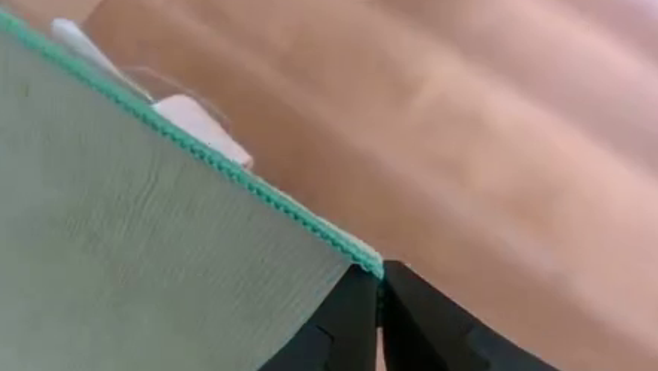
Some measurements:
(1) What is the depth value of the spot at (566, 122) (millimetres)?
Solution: I'd estimate 200mm.
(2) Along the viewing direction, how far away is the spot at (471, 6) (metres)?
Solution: I'd estimate 0.210m.
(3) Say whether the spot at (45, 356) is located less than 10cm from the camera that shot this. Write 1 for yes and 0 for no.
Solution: 0
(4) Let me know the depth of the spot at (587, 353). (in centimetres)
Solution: It's roughly 18.5cm from the lens.
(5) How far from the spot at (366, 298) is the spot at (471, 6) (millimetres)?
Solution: Roughly 168mm.
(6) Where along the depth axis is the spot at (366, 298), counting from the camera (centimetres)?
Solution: 8.4cm from the camera.
